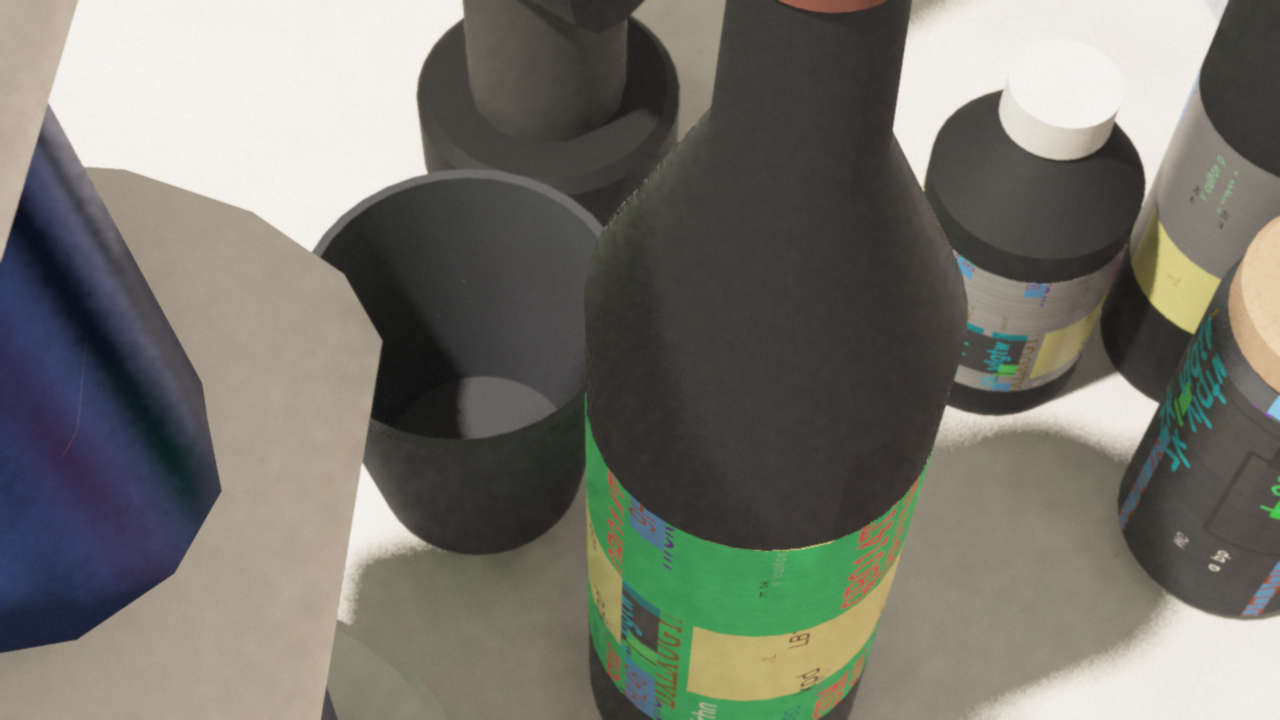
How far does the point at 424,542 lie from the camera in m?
0.543

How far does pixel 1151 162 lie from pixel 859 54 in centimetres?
36.5

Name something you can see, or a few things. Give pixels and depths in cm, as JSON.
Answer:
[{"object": "cup", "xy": [472, 351], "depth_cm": 55.9}]

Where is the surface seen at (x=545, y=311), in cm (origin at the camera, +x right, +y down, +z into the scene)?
(-2.7, -1.4, 53.7)

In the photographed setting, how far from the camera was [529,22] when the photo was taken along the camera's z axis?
53.1cm

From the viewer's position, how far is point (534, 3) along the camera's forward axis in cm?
52.5

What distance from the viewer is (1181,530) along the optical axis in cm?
50.8

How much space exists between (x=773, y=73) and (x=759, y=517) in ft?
0.349

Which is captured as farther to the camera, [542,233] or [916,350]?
[542,233]

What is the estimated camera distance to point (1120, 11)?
25.92 inches

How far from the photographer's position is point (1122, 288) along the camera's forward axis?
0.561 meters

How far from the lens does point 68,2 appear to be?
8.94 inches

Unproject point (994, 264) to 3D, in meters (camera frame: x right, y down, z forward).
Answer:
(0.097, -0.026, 0.505)

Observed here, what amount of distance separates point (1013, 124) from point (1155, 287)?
8.5 cm

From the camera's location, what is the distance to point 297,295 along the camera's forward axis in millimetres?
331

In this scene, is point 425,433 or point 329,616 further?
point 425,433

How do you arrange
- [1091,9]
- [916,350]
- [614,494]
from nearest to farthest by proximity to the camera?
1. [916,350]
2. [614,494]
3. [1091,9]

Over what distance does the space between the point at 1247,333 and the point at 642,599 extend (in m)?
0.160
